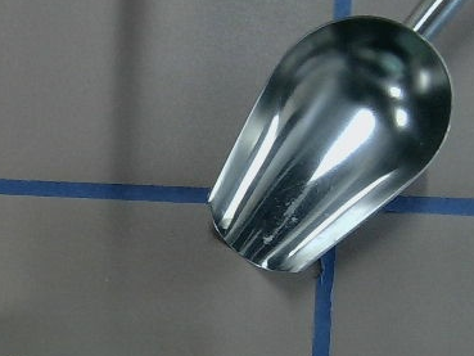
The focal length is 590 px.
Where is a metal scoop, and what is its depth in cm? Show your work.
Location: (348, 120)
Opposite edges: (289, 50), (437, 148)
Size in pixels = sqrt((437 - 289)**2 + (148 - 50)**2) = 178 px
Actual size ~ 9.4 cm
Depth = focal length * actual size / size in pixels = 590 * 9.4 / 178 = 31.2 cm
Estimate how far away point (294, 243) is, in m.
0.343
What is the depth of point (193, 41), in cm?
37.3
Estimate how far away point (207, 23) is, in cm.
37.2
